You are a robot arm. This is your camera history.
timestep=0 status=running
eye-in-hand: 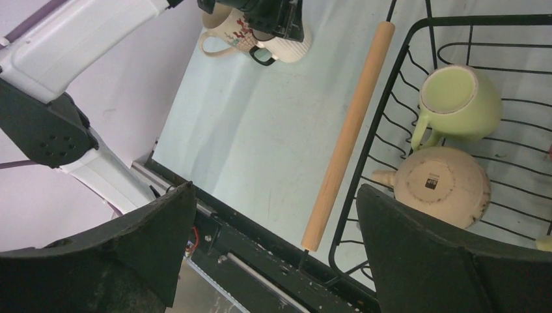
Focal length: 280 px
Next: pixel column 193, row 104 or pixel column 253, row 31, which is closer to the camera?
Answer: Pixel column 253, row 31
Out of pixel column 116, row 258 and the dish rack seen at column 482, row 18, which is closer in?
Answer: Pixel column 116, row 258
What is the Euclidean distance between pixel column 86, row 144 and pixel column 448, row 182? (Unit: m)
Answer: 0.429 m
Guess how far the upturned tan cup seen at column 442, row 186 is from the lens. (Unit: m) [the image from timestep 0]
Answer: 0.298 m
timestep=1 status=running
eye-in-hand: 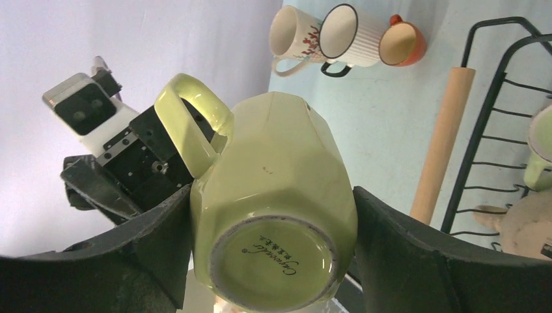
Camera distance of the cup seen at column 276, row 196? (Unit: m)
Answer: 0.094 m
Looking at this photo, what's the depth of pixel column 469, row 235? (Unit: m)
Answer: 0.398 m
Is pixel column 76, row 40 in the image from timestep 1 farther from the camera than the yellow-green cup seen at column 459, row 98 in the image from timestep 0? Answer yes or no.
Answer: Yes
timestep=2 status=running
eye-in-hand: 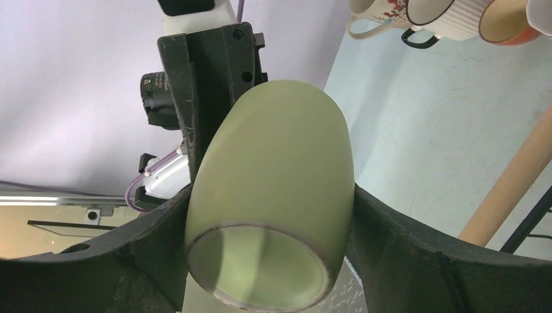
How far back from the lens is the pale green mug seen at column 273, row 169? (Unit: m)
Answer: 0.104 m
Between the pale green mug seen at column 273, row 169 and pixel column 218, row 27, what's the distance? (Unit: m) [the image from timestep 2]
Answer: 0.146 m
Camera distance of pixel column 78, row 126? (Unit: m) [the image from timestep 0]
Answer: 0.336 m
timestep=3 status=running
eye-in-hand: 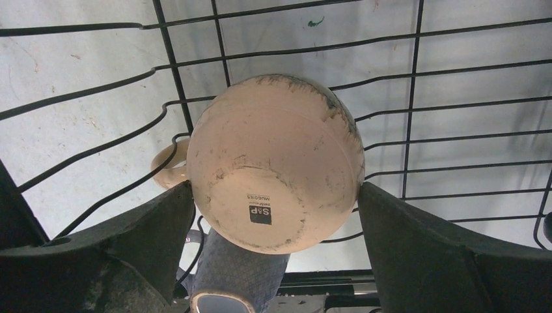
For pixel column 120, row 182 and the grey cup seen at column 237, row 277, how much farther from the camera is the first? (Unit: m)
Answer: 0.096 m
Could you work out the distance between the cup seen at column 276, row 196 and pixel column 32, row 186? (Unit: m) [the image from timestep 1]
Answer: 0.792 m
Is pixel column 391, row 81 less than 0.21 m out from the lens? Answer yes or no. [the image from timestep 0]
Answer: No
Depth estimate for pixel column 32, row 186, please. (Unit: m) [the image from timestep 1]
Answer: 0.643 m
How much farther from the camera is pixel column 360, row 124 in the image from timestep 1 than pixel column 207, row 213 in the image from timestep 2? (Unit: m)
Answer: 0.455 m
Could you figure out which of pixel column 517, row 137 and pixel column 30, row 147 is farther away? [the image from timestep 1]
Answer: Pixel column 30, row 147
